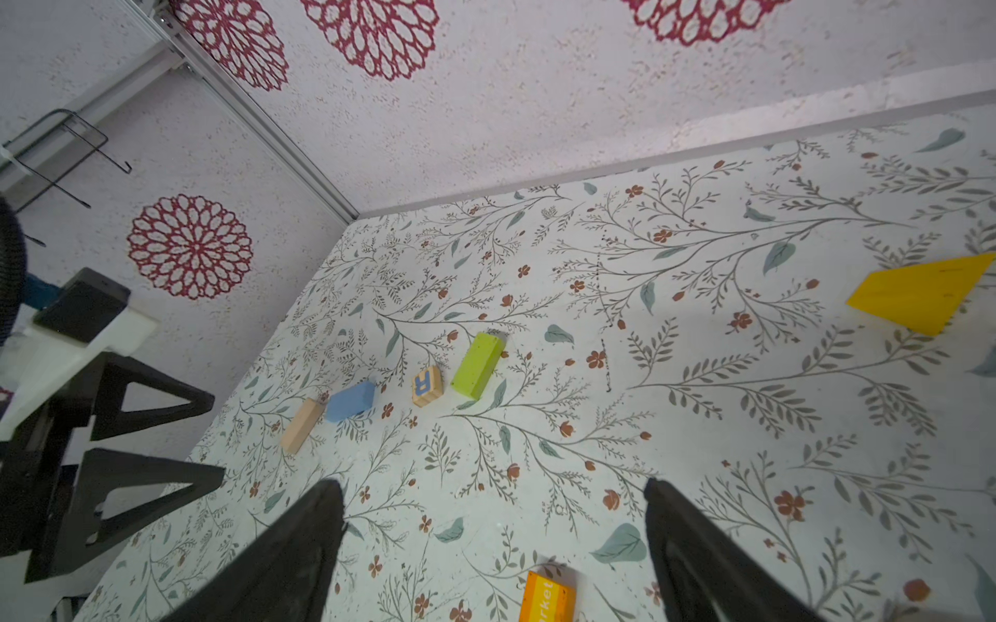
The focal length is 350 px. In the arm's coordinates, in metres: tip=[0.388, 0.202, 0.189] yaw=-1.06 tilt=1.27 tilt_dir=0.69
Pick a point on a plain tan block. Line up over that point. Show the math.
Plain tan block: pixel (309, 411)
Where the gripper would land: (641, 581)
Gap right in the image ≈ -0.352 m
Gap up in the image ≈ 0.181 m
Image right, in the arm's axes = (cos(yaw), sin(yaw)) = (cos(-1.06), sin(-1.06)) = (0.489, -0.872)
Image up, in the arm's axes = (-sin(yaw), cos(yaw)) = (0.872, 0.489)
Move = gap right × image right + gap up × image up = -0.352 × (0.489, -0.872) + 0.181 × (0.872, 0.489) = (-0.014, 0.395) m
New position = tip + move = (0.388, 0.202) + (-0.014, 0.395) = (0.374, 0.597) m
Length of the move = √((-0.014)² + 0.395²) = 0.395 m
Already lined up (within 0.02 m)? 0.395 ≥ 0.02, so no
